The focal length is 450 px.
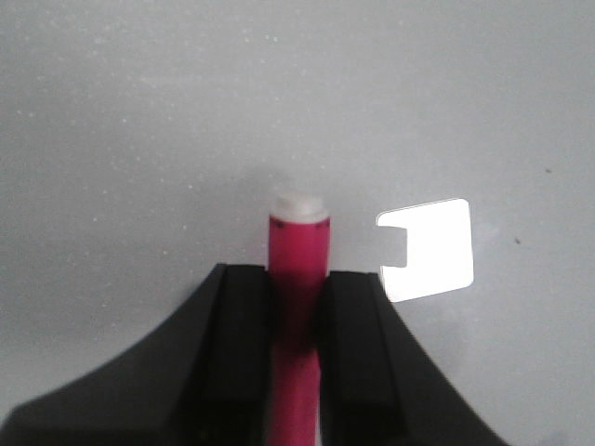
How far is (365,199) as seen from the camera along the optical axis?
128 mm

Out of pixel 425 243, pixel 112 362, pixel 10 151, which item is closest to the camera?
pixel 112 362

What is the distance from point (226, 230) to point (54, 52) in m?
0.060

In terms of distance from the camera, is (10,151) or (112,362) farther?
(10,151)

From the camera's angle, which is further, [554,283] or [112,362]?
[554,283]

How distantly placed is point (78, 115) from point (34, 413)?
0.074 m

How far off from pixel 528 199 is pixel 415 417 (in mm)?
90

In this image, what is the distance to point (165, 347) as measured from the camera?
8.0cm

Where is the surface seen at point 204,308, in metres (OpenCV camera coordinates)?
(-0.019, 0.022, 0.094)

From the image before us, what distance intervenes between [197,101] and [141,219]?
0.111ft

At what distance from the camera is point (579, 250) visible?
0.141 m

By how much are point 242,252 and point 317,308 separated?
0.088ft

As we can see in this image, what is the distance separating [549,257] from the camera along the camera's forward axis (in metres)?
0.140

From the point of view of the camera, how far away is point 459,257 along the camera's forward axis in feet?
0.444

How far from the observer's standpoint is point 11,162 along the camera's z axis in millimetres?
112

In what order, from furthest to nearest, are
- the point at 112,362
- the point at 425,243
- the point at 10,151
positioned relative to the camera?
the point at 425,243 > the point at 10,151 > the point at 112,362

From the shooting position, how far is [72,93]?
11.1 centimetres

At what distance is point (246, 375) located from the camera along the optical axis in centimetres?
7.8

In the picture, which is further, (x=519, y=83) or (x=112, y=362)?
(x=519, y=83)

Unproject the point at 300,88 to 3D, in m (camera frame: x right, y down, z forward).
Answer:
(0.001, -0.030, 0.119)

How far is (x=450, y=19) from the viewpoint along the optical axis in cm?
12.1

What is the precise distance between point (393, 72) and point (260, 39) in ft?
0.118

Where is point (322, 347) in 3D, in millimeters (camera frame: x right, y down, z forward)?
(5, 33, 104)
